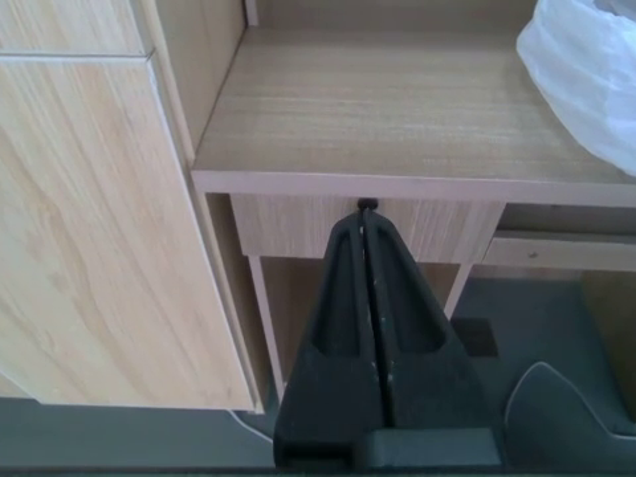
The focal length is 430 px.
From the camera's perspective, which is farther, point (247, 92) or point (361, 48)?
point (361, 48)

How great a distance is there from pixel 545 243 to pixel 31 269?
64.6 centimetres

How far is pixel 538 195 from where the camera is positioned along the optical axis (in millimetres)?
441

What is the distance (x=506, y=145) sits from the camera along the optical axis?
0.468 meters

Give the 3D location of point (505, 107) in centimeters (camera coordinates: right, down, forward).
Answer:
(22.1, -15.4, 51.4)

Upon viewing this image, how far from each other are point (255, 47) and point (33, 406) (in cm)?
88.5

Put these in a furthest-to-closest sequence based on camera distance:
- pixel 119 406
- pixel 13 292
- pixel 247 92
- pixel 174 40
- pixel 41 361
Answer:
pixel 119 406, pixel 41 361, pixel 13 292, pixel 247 92, pixel 174 40

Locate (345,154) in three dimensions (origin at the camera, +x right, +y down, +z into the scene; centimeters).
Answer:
(2.8, -8.7, 45.2)

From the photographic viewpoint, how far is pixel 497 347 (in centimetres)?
112.0

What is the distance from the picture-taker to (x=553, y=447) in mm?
971

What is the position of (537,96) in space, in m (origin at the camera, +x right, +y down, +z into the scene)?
(0.267, -0.173, 0.530)

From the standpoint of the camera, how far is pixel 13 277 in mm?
567

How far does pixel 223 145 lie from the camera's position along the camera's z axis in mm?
462

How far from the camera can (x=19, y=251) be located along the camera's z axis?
528 mm

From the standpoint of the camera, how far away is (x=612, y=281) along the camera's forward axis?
3.573 ft

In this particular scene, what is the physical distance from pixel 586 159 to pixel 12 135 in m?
0.571

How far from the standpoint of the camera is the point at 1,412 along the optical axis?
915 millimetres

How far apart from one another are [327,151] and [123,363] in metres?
0.549

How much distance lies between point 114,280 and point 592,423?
1079mm

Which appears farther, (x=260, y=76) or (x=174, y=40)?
(x=260, y=76)

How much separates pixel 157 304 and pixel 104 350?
19.1 centimetres

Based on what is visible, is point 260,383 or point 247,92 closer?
point 247,92

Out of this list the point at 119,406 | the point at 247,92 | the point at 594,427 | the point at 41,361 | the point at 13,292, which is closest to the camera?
the point at 247,92
